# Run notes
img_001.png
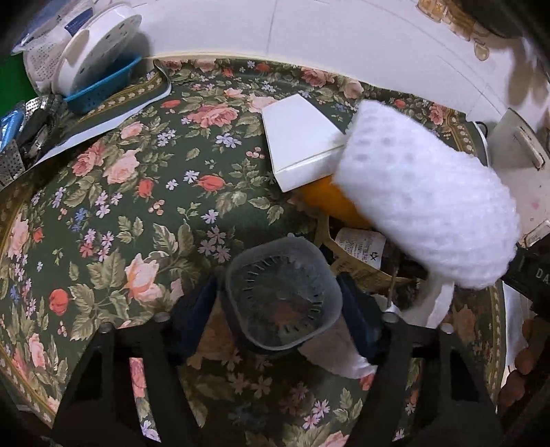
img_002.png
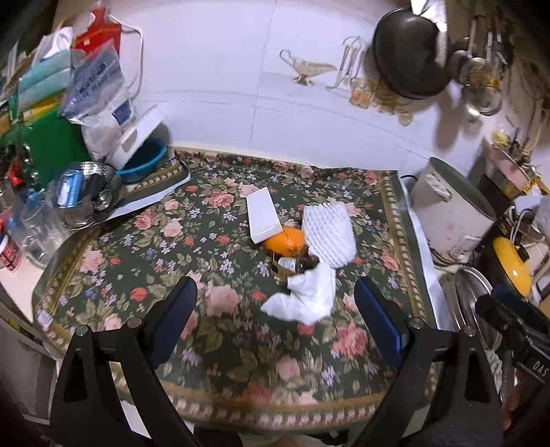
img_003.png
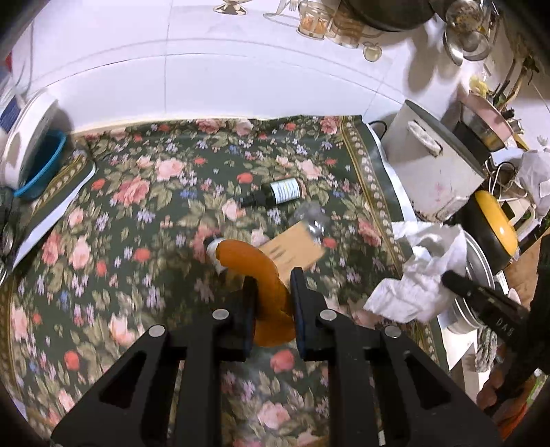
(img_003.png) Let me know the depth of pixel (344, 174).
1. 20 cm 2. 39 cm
2
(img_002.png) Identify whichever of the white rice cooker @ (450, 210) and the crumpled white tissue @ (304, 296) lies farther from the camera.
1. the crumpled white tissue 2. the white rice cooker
2
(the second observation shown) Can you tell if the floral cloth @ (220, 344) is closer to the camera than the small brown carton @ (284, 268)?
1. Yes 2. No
1
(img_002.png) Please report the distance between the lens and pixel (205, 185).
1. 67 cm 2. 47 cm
2
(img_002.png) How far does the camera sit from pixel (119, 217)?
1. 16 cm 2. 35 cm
2
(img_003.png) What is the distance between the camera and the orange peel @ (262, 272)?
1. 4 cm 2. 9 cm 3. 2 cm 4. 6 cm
2
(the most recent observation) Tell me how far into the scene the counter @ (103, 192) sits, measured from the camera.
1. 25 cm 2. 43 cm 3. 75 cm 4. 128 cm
1
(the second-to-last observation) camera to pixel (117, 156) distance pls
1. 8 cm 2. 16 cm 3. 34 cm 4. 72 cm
3
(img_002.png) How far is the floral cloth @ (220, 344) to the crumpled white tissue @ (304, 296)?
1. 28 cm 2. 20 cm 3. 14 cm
3
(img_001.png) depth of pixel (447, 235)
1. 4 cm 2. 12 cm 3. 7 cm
3
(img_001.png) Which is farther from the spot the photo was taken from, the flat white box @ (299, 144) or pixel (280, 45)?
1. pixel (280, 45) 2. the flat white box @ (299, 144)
1
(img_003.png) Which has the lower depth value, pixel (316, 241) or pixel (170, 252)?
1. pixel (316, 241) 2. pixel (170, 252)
2
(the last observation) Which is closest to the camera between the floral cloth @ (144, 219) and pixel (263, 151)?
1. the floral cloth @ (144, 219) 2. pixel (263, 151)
1
